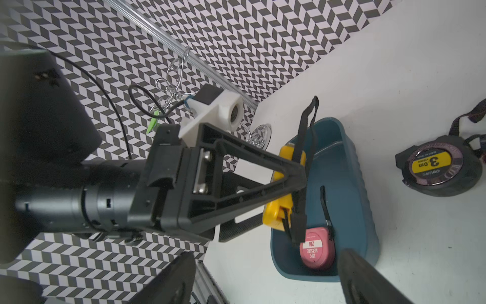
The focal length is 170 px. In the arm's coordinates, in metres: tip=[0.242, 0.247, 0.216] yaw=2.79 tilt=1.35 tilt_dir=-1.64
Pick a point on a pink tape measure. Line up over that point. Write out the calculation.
Pink tape measure: pixel (317, 250)
Going straight down, the gripper lands at: (399, 292)
Error right in the image: about -0.078 m
Error up in the image: about 0.056 m
Image right, in the arm's axes = (cos(yaw), sin(yaw)) = (cos(2.79), sin(2.79)) = (-0.939, 0.344)
Image up, in the arm's axes = (-sin(yaw), cos(yaw)) = (-0.344, -0.939)
Move = error right * image right + error up * image up = -0.078 * (-0.939, 0.344) + 0.056 * (-0.344, -0.939) = (0.054, -0.079) m
Target = tip + move = (0.242, 0.247) + (0.054, -0.079) = (0.296, 0.168) m
Distance to move = sqrt(0.054^2 + (-0.079)^2) = 0.096 m
Lined up before the move (within 0.02 m)? 0.096 >= 0.02, so no
